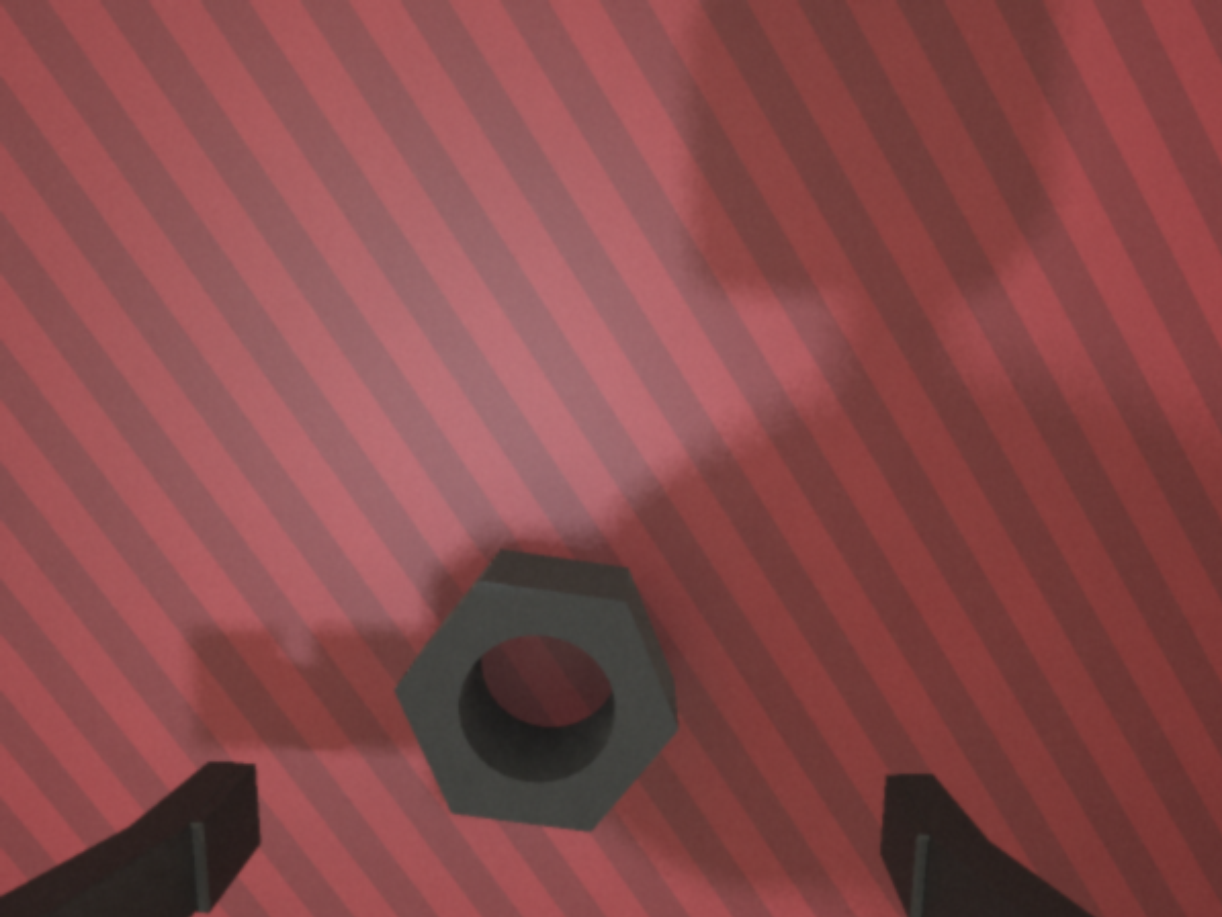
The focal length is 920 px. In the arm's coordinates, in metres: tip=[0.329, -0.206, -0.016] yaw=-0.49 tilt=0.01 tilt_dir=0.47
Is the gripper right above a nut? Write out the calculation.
Nut: pixel (522, 754)
Spot straight below the gripper: (575, 782)
Gap right in the image ≈ -0.010 m
Gap up in the image ≈ 0.000 m
Image right, in the arm's axes = (cos(yaw), sin(yaw)) = (cos(-0.49), sin(-0.49)) = (0.882, -0.471)
Image up, in the arm's axes = (-sin(yaw), cos(yaw)) = (0.471, 0.882)
Move = gap right × image right + gap up × image up = -0.010 × (0.882, -0.471) + 0.000 × (0.471, 0.882) = (-0.009, 0.005) m
New position = tip + move = (0.329, -0.206) + (-0.009, 0.005) = (0.320, -0.201) m
Length of the move = √((-0.009)² + 0.005²) = 0.010 m
Lined up (within 0.02 m)? 0.010 < 0.02, so yes
